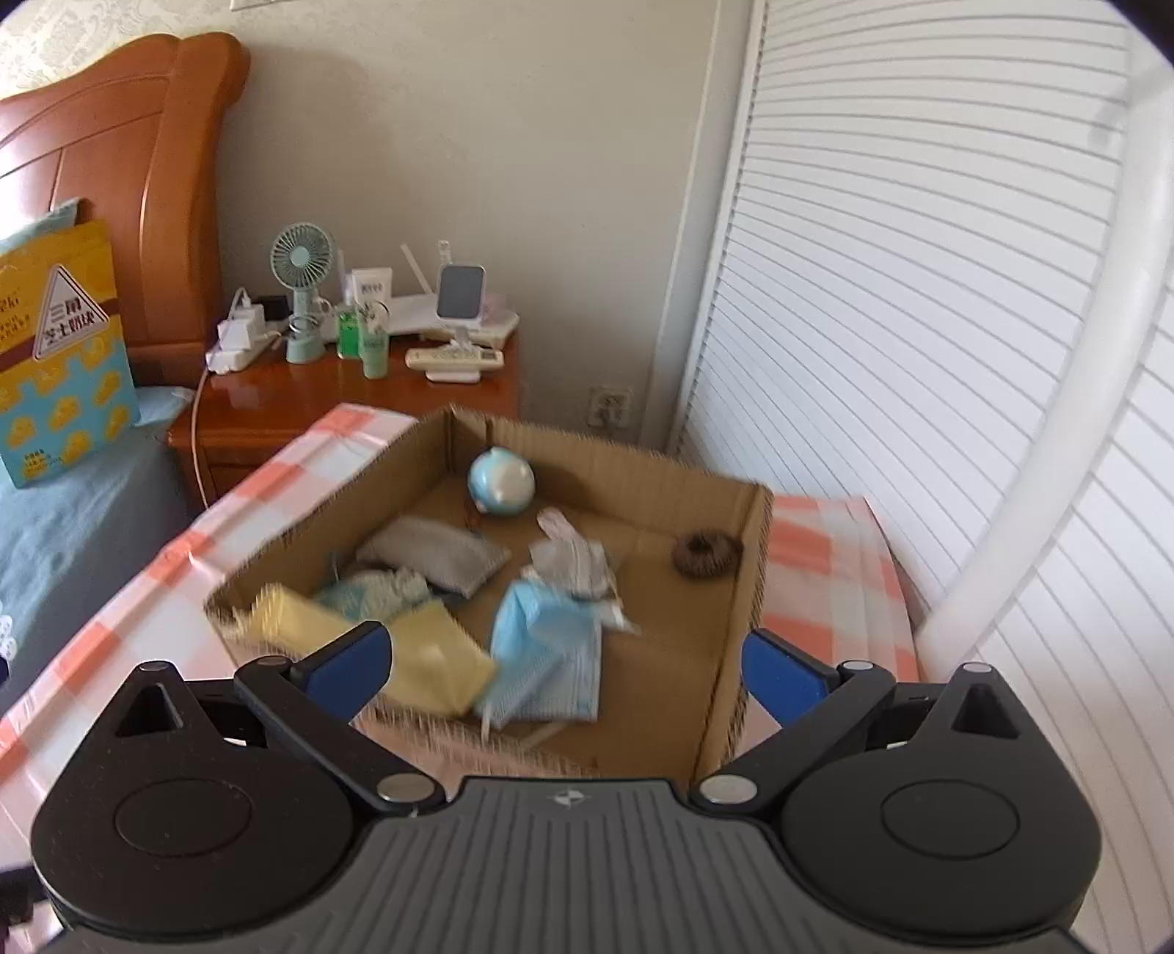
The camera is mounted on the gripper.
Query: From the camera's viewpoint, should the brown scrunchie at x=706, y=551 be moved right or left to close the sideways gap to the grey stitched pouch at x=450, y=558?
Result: Left
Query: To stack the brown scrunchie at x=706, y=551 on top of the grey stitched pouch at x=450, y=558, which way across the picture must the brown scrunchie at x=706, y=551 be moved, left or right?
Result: Left
